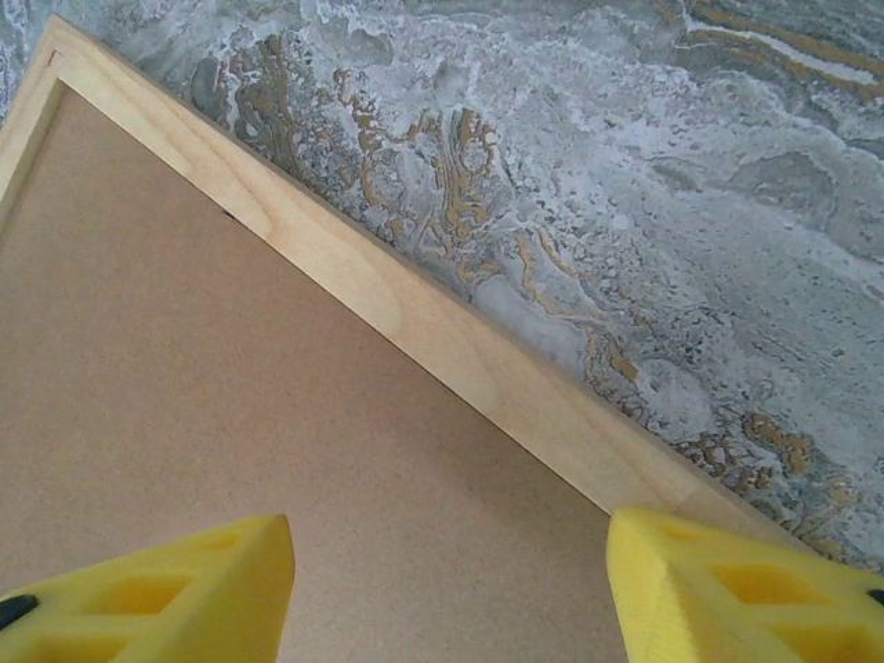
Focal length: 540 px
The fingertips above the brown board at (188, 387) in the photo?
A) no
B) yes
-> A
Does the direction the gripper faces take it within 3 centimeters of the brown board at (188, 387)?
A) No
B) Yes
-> A
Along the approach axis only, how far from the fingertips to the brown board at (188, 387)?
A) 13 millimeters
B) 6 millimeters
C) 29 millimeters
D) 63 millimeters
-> D
